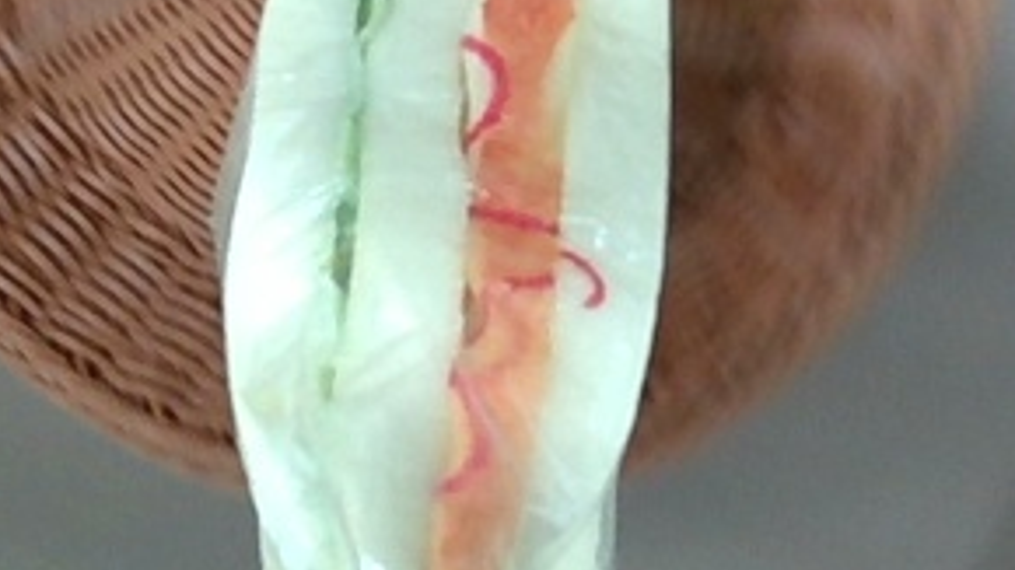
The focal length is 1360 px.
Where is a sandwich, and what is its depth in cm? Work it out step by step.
Position in the image: (446, 187)
Endpoints: (226, 338), (645, 368)
Span in the image = √((645 - 226)² + (368 - 338)²) = 420 px
Physical span ≈ 4.2 cm
Distance from the camera = focal length × physical span / span in the image = 1360 × 4.2 / 420 = 13.6 cm
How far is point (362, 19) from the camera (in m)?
0.151
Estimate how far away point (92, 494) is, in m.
0.431
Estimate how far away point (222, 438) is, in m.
0.354
